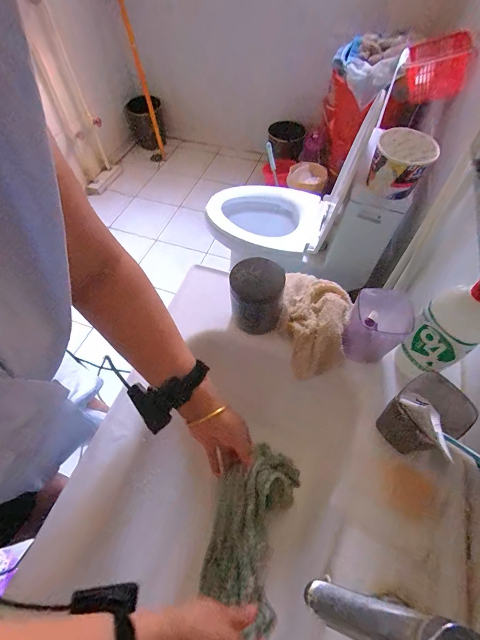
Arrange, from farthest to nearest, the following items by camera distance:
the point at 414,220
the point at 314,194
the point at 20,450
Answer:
the point at 314,194, the point at 414,220, the point at 20,450

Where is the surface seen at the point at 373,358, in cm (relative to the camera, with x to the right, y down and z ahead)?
(20.8, 6.0, 49.5)

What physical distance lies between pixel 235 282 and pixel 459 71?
0.879 metres

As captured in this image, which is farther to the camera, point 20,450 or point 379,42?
point 379,42

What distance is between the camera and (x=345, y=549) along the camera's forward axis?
18.35 inches

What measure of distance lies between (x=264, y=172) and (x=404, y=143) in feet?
3.865

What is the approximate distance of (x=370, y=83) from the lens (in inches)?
52.32

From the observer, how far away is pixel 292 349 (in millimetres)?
497

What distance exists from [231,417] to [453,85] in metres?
1.091

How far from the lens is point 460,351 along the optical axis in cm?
39.6

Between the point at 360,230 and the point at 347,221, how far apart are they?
0.159 feet

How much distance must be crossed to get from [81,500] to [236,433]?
0.724 ft

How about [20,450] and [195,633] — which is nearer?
[20,450]

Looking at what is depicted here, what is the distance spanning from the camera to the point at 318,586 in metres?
0.274

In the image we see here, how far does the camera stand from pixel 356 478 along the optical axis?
1.585 feet

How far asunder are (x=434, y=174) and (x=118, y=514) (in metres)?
0.969

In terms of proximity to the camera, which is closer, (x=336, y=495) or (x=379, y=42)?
(x=336, y=495)

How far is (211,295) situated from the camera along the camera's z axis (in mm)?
632

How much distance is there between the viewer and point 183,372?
1.304 ft

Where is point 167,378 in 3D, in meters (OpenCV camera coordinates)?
(-0.089, 0.073, 0.392)

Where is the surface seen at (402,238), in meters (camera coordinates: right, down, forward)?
(0.474, -0.238, 0.924)

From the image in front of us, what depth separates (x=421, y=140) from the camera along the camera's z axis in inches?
31.86

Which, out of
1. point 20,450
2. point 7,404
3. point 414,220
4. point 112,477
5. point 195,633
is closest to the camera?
point 7,404
